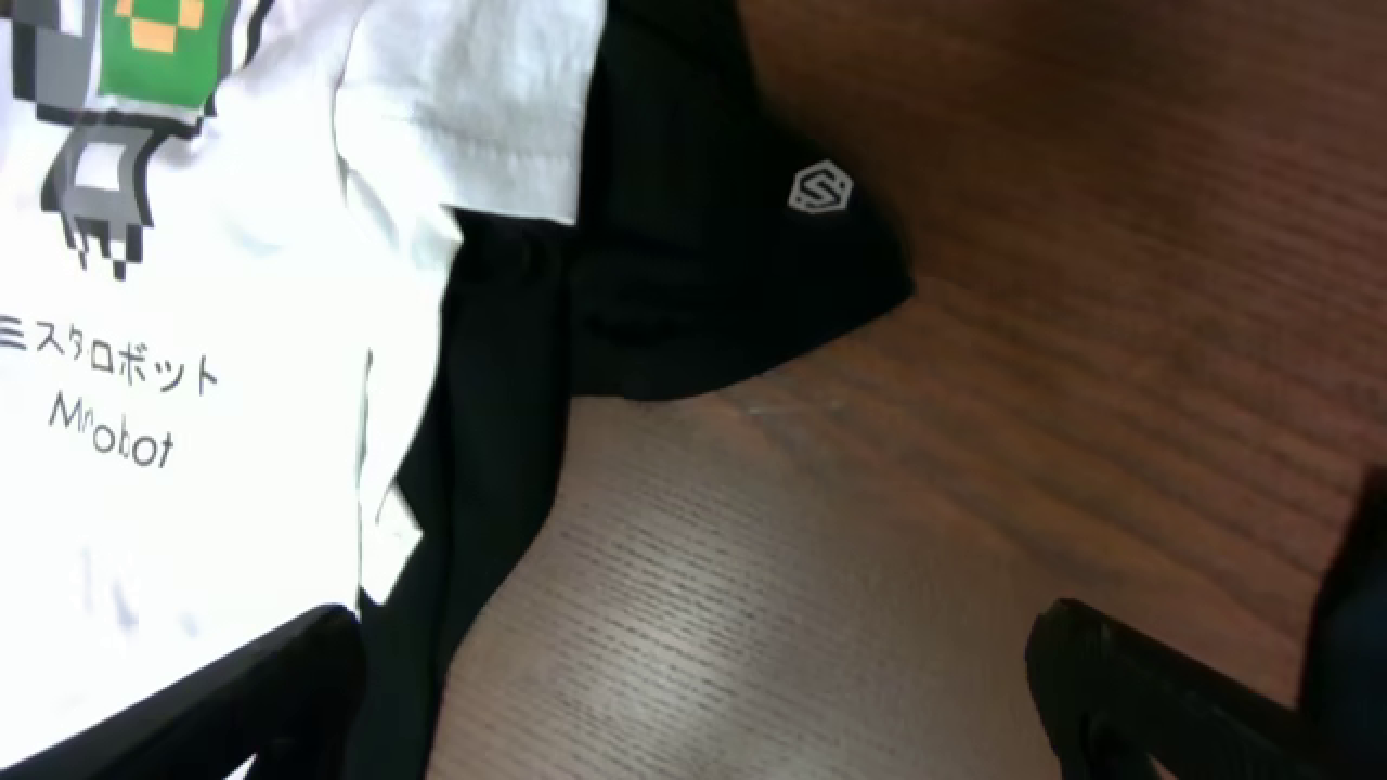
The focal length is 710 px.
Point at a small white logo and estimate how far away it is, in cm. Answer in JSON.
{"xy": [820, 191], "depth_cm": 20.9}
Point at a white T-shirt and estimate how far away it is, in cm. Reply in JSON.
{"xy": [228, 230], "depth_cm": 21.9}
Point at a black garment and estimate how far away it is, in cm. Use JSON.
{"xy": [646, 304], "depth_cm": 21.3}
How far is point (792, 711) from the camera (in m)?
0.231
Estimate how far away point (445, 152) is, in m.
0.189
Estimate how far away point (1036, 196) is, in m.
0.209
